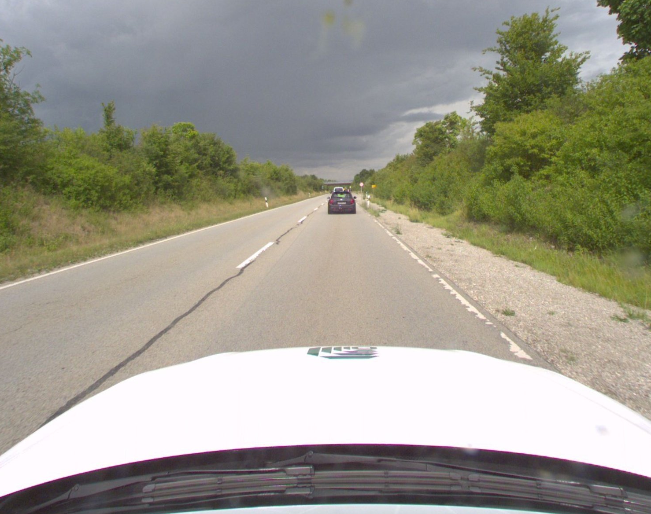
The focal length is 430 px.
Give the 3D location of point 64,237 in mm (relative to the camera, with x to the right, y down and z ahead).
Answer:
(-8829, -718, 14841)

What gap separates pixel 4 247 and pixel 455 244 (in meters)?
12.8

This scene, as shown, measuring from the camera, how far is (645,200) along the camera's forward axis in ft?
25.8

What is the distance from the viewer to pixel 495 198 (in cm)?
1570

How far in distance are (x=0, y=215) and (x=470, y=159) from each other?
24.9 metres

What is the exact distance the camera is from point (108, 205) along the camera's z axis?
19.2m

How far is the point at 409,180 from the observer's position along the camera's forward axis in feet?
131

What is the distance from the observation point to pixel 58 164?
18.2 metres

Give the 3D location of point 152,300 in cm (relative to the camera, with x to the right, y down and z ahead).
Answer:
(-244, 57, 630)

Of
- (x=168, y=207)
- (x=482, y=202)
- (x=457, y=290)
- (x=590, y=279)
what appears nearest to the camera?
(x=457, y=290)

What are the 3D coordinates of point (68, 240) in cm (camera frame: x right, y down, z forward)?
(-862, -61, 1473)

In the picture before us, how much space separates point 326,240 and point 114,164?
14393 millimetres

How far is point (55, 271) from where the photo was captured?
8.87m

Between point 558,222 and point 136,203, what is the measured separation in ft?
64.1

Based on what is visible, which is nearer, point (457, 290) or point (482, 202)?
point (457, 290)

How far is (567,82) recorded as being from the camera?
1988cm

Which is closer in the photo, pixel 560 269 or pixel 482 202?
pixel 560 269

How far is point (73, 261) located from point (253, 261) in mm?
4349

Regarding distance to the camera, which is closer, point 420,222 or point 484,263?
point 484,263

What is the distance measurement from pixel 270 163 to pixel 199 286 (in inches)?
2832

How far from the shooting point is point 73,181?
17836 millimetres

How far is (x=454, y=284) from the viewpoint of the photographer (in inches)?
270

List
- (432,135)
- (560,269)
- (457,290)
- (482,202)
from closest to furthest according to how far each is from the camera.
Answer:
1. (457,290)
2. (560,269)
3. (482,202)
4. (432,135)
